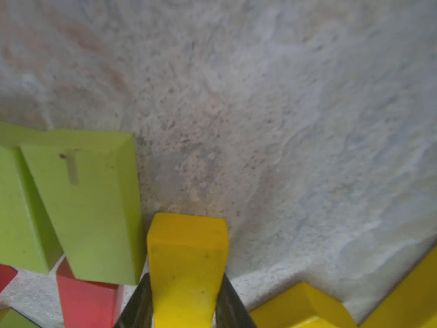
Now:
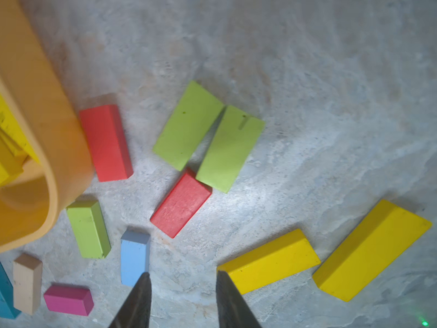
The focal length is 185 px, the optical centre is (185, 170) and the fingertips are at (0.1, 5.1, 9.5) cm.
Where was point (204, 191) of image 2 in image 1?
[105, 290]
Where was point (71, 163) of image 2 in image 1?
out of view
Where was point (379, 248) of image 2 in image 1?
out of view
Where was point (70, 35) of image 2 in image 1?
out of view
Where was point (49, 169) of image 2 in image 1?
out of view
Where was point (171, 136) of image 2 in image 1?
out of view
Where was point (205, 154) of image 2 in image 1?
[60, 242]
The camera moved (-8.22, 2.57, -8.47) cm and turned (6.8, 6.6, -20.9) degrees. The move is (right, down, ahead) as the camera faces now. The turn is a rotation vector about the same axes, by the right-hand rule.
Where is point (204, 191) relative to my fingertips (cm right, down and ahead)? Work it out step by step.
Match in image 1: (105, 290)
Lens distortion: small
Without the rotation = (105, 290) rotated by (-6.8, -6.6, 20.9) degrees = (21, 286)
Parallax in x = 21 - 204 = -183 px
Pixels from centre = 21 - 185 = -164 px
Depth = (focal length × move right - pixels from centre × move ahead) / parallax = (185 × (-8.22) - (-164) × (-8.47)) / (-183) = (-1520.7 - 1389.08) / (-183) = -2909.78 / (-183) = 15.9 cm
Right of the camera ≈ 1.7 cm
Down from the camera ≈ 1.6 cm
From the fingertips = (right, down, depth) - fingertips = (1.7, 1.6, 15.9) - (0.1, 5.1, 9.5) = (1.6, -3.5, 6.4) cm
Would closing now pinch that exact spot? no
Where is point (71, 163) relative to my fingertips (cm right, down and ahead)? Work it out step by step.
Match in image 1: out of view, so can't triangulate
Depth by eye ≈ 13.6 cm
Right of the camera = (x - centre x) × depth / focal length = (71 - 185) × 13.6 / 185 = -8.4 cm
Down from the camera = (y - centre y) × depth / focal length = (163 - 170) × 13.6 / 185 = -0.5 cm
From the fingertips = (right, down, depth) - fingertips = (-8.4, -0.5, 13.6) - (0.1, 5.1, 9.5) = (-8.5, -5.6, 4.1) cm
Would closing now pinch that exact spot? no
